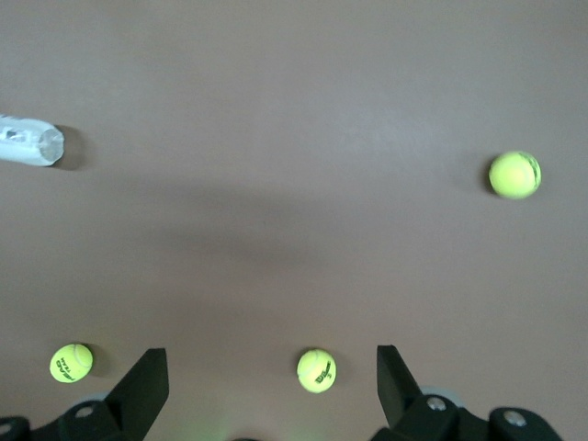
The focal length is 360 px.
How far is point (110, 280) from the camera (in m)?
0.667
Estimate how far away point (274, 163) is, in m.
0.600
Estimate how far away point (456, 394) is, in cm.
64.3
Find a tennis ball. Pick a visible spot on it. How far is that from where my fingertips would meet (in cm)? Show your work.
Where the fingertips would meet: at (272, 351), depth ≈ 16.4 cm
Tennis ball: at (515, 172), depth ≈ 51.4 cm
Ahead = object depth - fingertip depth = 51.4 - 16.4 = 35.0 cm
Right of the fingertips ≈ 33.1 cm
Down from the fingertips ≈ -13.2 cm
Distance = √(ahead² + right² + down²) = √(35.0² + 33.1² + (-13.2)²) = 49.9 cm
